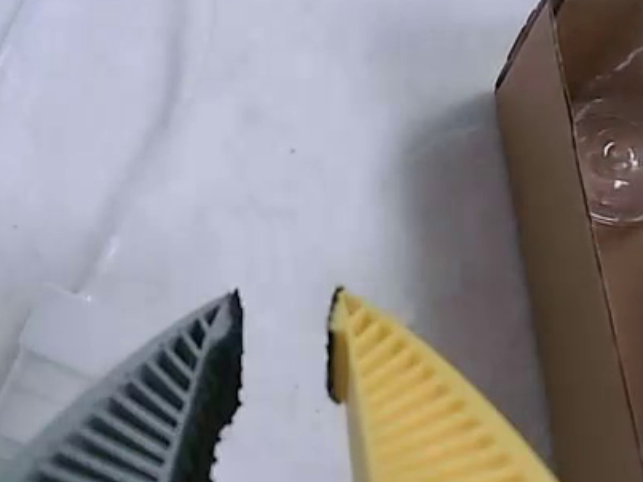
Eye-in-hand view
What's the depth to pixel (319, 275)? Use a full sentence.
Pixel (319, 275) is at a depth of 20.7 centimetres.
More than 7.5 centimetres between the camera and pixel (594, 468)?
Yes.
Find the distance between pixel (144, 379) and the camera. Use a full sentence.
The distance between the lens and pixel (144, 379) is 10.3 centimetres.
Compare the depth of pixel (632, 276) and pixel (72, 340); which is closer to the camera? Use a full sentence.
Out of pixel (632, 276) and pixel (72, 340), closest to the camera is pixel (72, 340).
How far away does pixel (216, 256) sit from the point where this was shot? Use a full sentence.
The estimated depth of pixel (216, 256) from the camera is 20.7 centimetres.
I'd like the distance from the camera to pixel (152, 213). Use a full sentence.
In camera coordinates, pixel (152, 213) has a depth of 21.0 centimetres.
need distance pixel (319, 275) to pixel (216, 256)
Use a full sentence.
A string stretched from pixel (319, 275) to pixel (216, 256) would measure 3.0 centimetres.
